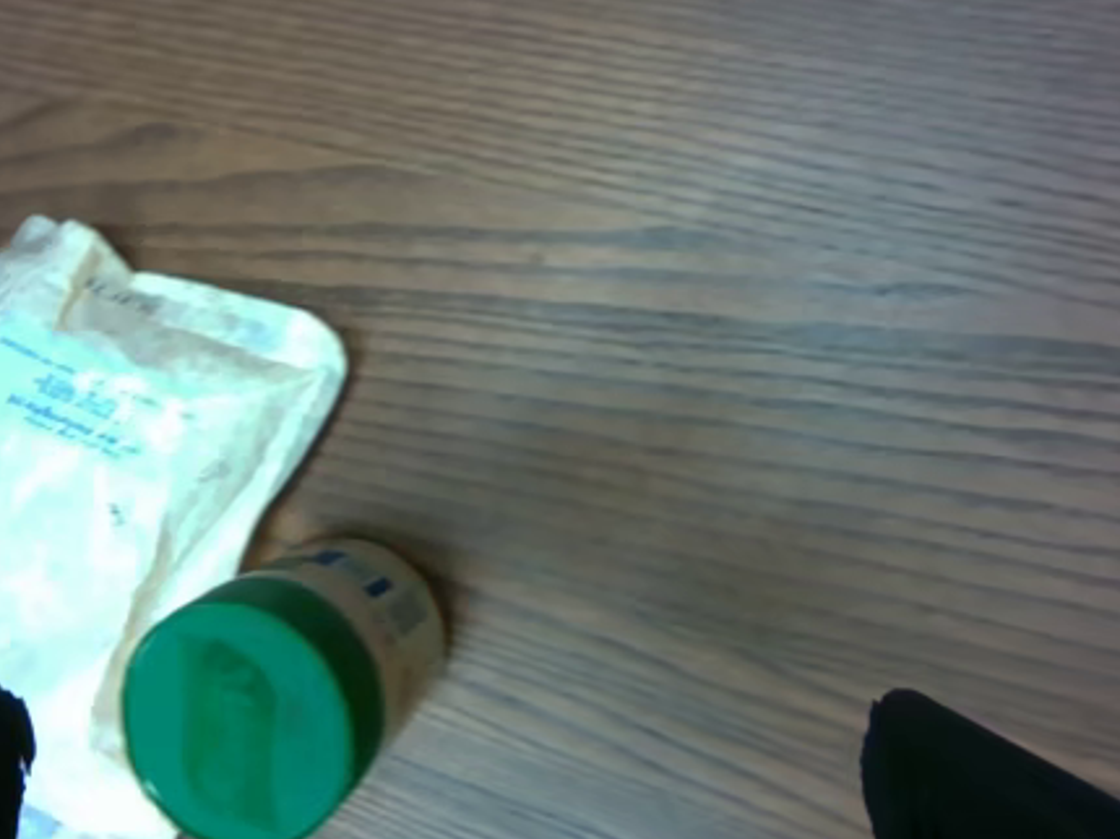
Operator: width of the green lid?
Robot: 68 mm
